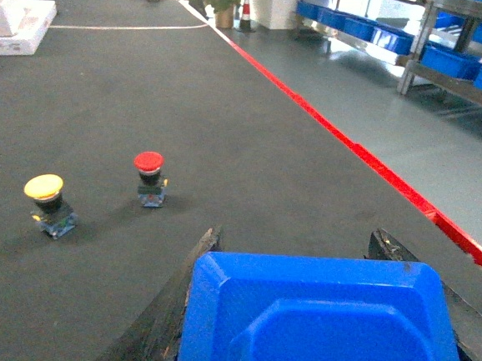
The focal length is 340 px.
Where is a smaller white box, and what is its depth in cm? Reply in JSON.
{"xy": [8, 12], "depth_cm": 93.6}
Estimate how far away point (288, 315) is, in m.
0.057
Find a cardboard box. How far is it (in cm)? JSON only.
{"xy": [40, 12], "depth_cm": 116.8}
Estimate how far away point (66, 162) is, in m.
0.570
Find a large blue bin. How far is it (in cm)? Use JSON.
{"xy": [257, 307], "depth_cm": 6.0}
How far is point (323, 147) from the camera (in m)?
0.711
